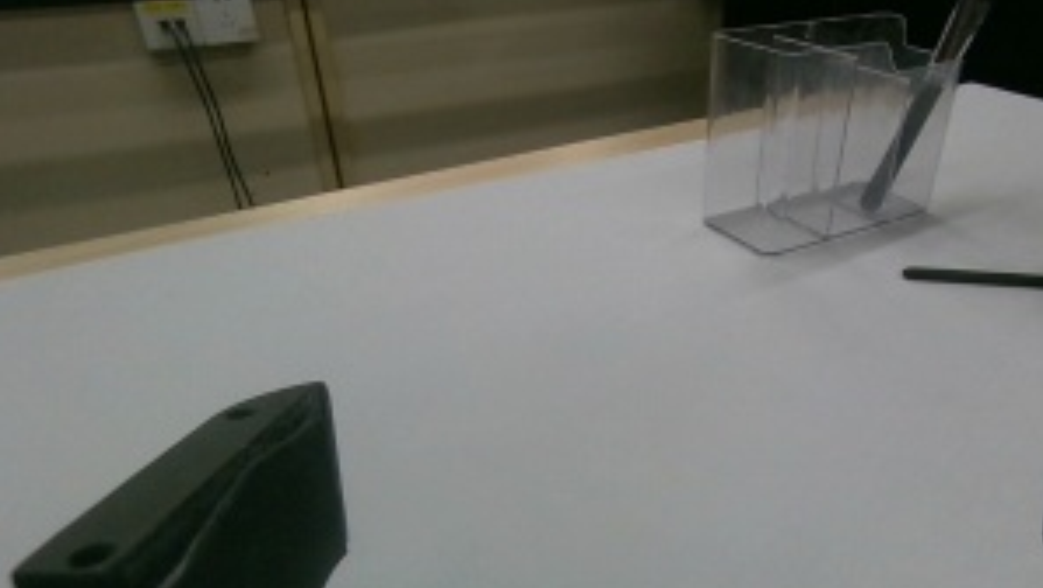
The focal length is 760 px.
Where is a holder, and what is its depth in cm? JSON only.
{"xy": [834, 99], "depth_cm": 35.9}
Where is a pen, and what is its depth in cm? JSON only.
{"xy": [922, 274], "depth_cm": 37.1}
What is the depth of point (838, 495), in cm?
24.4
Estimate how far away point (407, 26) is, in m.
1.439
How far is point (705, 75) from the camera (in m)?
1.897
